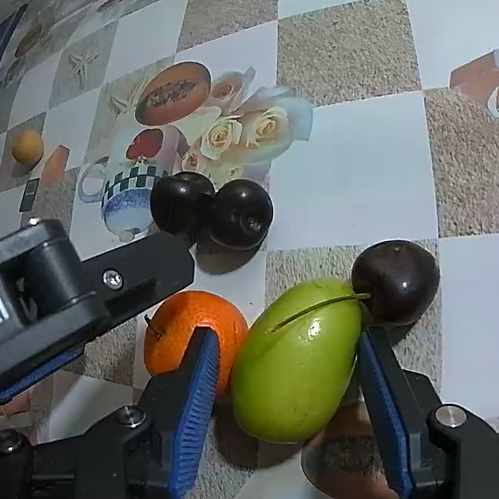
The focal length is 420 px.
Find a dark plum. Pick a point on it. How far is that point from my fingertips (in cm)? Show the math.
Where the fingertips would meet: at (288, 346), depth ≈ 12.9 cm
Dark plum: at (394, 280), depth ≈ 12.2 cm
Ahead = object depth - fingertip depth = 12.2 - 12.9 = -0.7 cm
Right of the fingertips ≈ 3.2 cm
Down from the fingertips ≈ -2.2 cm
Distance = √(ahead² + right² + down²) = √((-0.7)² + 3.2² + (-2.2)²) = 3.9 cm
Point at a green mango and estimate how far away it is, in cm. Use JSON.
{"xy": [297, 363], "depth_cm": 11.4}
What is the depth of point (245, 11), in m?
0.212
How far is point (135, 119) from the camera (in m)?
0.227
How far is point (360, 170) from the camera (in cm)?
15.8
